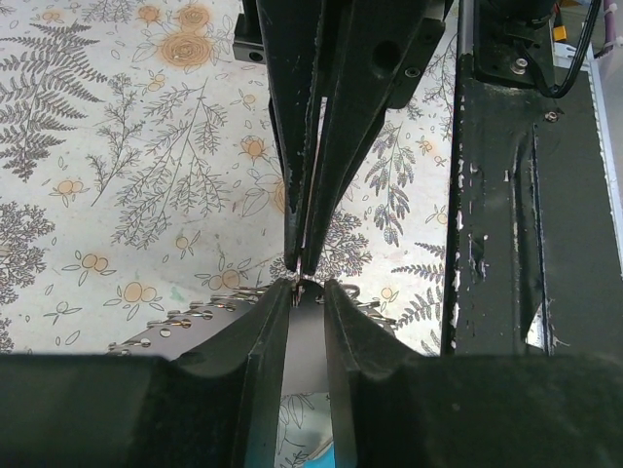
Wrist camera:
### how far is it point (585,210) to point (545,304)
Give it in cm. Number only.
8.9

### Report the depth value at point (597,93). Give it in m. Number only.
0.336

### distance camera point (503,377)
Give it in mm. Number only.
33

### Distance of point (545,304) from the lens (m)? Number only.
0.250

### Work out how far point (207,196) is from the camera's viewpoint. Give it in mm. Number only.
265

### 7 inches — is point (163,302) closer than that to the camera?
nope

